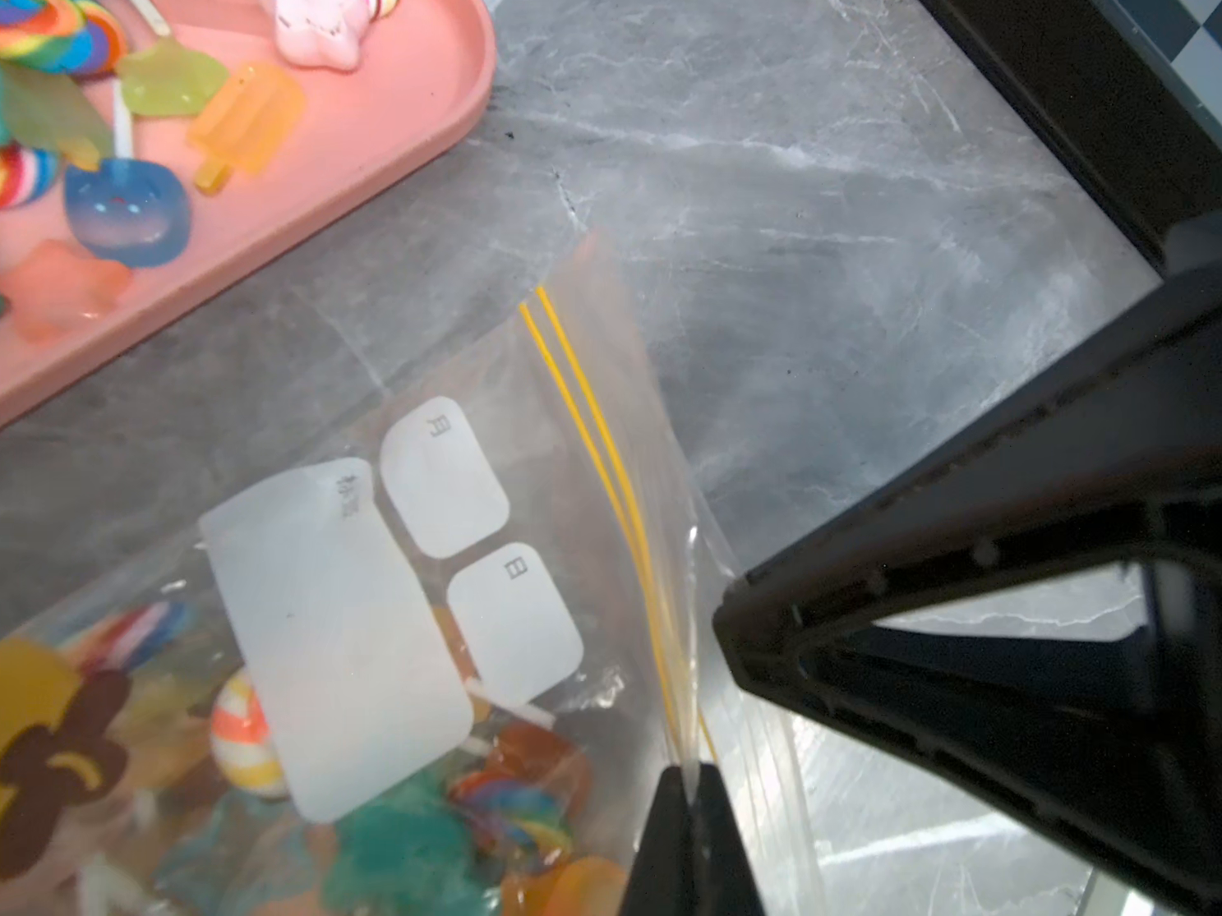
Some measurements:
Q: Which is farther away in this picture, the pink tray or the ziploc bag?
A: The pink tray
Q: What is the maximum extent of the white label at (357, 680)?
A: About 6.5 centimeters
